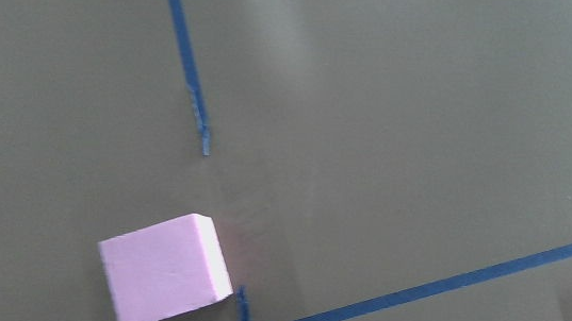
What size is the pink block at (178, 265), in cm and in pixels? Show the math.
Real span ≈ 7.8 cm
Edge pixels: (109, 286), (220, 253)
Apparent span = √((220 − 109)² + (286 − 253)²) = 116 px
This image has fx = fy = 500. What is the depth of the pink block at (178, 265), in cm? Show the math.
Depth = focal length × real span ÷ apparent span = 500 × 7.8 ÷ 116 = 33.6 cm
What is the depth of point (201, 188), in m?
0.383
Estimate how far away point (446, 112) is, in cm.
40.1
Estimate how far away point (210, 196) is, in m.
0.382
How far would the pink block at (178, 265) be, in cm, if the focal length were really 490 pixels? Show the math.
Depth = focal length × real span ÷ apparent span = 490 × 7.8 ÷ 116 = 32.9 cm
